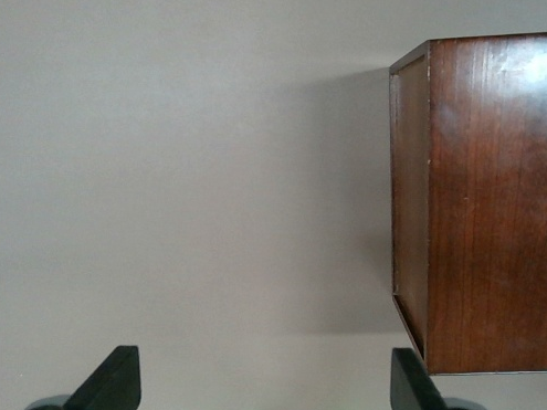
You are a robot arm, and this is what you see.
Of pixel (x=191, y=93) and the box at (x=532, y=203), the one with the larger depth is pixel (x=191, y=93).
The difference in camera distance, pixel (x=275, y=158) minus pixel (x=427, y=281), is 8.0 inches.
The estimated depth of pixel (x=528, y=172) from the camera is 15.9 inches.
From the camera, pixel (x=245, y=117) is more distant than pixel (x=463, y=174) by 8.7 inches.
